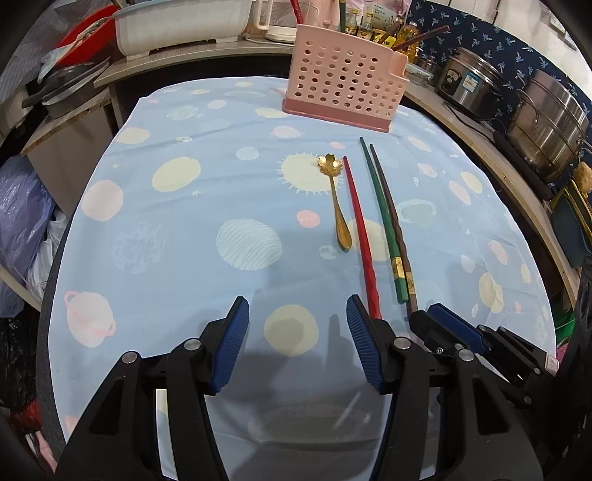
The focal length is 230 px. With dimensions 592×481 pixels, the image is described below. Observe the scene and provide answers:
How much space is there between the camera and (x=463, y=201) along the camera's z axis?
27.1 centimetres

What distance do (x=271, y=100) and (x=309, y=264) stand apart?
0.306m

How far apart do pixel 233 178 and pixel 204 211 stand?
0.048 meters

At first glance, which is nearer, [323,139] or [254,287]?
[254,287]

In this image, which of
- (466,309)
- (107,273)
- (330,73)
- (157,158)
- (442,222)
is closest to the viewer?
(107,273)

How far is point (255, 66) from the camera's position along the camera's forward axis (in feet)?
1.657

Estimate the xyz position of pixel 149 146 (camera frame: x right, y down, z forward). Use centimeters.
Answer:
(-17.7, -11.3, 21.6)

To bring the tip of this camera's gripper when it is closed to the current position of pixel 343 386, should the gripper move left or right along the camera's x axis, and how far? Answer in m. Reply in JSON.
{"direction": "right", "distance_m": 0.030}

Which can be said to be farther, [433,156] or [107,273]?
[433,156]

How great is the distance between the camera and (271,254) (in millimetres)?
169

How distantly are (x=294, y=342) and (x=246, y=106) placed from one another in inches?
13.10

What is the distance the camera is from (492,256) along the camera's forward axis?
0.713 ft

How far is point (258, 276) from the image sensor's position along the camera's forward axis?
157 millimetres

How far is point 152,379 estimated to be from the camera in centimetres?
6.1

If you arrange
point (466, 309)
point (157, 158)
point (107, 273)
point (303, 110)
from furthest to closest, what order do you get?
point (303, 110) → point (157, 158) → point (466, 309) → point (107, 273)

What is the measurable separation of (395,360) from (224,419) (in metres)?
0.103

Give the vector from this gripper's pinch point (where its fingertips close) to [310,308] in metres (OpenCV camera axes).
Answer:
(0.010, 0.011, 0.020)

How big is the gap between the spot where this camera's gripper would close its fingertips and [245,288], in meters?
0.040

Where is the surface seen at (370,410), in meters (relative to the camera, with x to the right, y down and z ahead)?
(0.048, 0.111, 0.113)

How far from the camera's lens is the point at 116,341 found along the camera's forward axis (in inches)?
4.19

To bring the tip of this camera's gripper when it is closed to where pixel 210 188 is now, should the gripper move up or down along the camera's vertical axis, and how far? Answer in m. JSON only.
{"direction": "up", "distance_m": 0.083}

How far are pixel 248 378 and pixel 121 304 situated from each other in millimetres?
102

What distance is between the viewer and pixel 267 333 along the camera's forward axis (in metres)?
0.135

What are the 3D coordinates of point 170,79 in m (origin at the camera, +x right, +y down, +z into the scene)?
(-0.331, -0.420, 0.416)

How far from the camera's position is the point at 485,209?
0.278 metres

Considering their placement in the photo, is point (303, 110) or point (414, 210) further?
point (303, 110)

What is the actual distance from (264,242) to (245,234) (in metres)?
0.017
